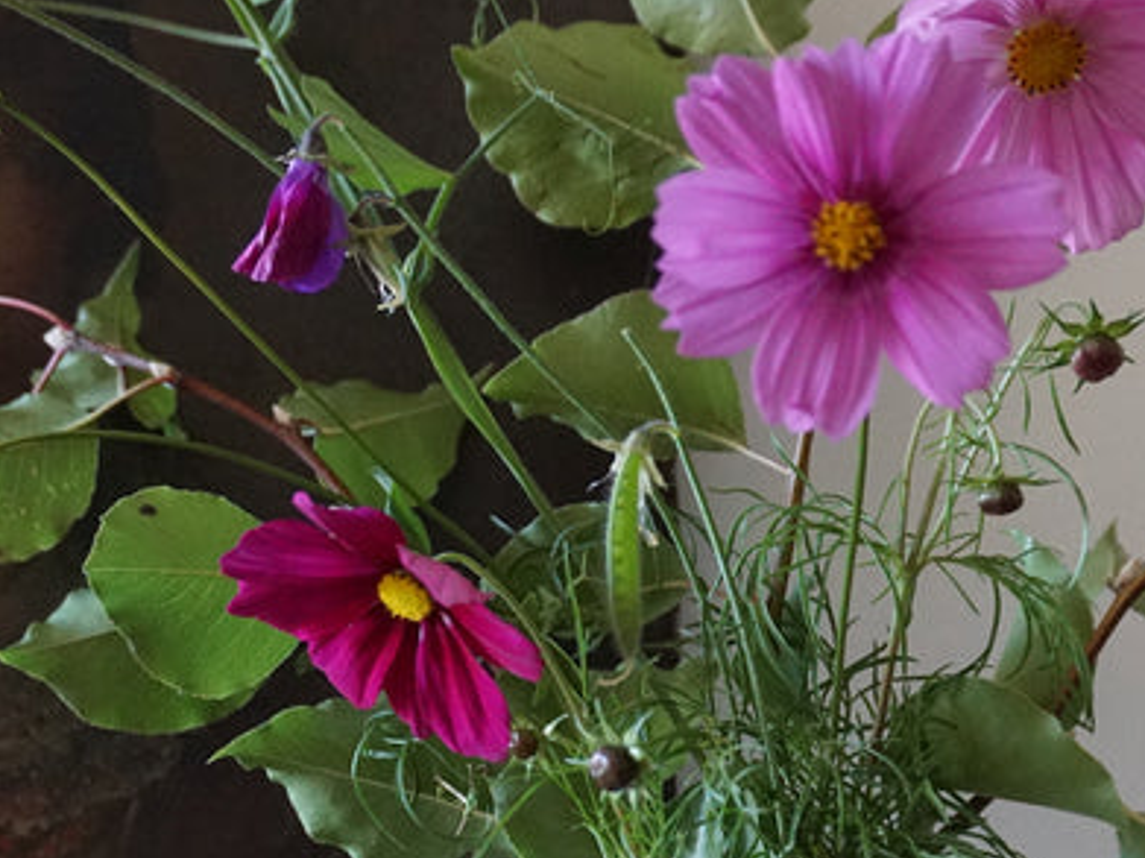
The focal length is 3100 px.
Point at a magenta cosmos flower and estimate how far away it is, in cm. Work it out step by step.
Position in the image: (847, 229)
Endpoints: (680, 127), (1032, 282)
Apparent size = √((1032 - 680)² + (282 - 127)²) = 385 px
True size ≈ 7.4 cm
Distance from the camera = focal length · true size / apparent size = 3100 · 7.4 / 385 = 59.6 cm
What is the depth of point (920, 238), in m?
0.604
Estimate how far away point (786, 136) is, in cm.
59.8
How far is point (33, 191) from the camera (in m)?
0.908
